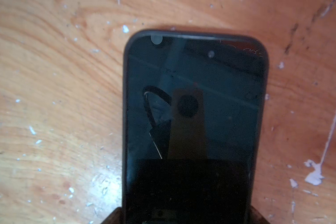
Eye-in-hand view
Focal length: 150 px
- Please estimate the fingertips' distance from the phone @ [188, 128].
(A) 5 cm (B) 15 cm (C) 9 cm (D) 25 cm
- (A)
